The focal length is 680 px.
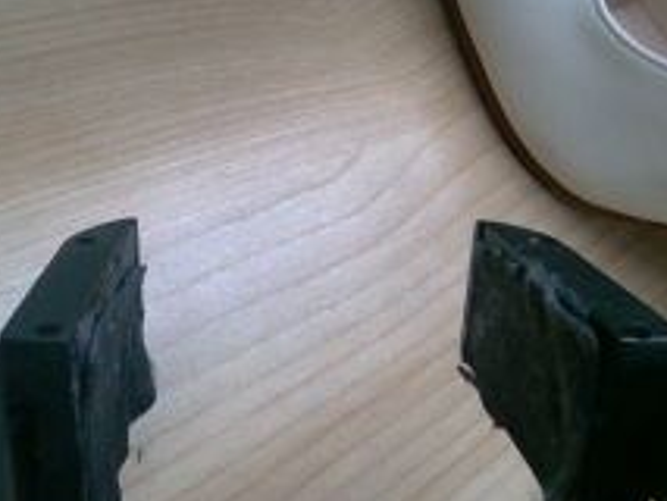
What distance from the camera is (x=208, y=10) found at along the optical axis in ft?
0.558

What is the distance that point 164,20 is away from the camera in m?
0.163

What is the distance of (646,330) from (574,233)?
126 mm

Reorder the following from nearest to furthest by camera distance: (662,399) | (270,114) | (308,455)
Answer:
(662,399) < (308,455) < (270,114)

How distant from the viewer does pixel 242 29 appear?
0.565ft

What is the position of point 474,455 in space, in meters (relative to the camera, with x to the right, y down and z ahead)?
(0.030, 0.045, 0.152)

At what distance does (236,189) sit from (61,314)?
0.084 meters

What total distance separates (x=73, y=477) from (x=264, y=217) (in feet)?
0.293

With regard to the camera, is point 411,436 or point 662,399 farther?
point 411,436

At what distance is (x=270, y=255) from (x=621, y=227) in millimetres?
109

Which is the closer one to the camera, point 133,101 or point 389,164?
point 133,101

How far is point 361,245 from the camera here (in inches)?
6.36

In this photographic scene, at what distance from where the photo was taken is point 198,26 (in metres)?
0.167

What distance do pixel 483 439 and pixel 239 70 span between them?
0.103 m

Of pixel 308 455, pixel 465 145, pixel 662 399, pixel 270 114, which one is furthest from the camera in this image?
pixel 465 145

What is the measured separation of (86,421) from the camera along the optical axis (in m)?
0.072

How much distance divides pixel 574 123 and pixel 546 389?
0.111 meters

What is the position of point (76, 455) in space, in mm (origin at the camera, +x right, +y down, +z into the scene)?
(-28, 22, 70)

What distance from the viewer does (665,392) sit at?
7.5 centimetres

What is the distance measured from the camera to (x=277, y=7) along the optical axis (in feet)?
0.593

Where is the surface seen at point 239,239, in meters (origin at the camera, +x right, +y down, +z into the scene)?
(-0.021, -0.002, 0.148)

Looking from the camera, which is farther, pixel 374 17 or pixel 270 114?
pixel 374 17

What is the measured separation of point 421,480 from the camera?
0.144m
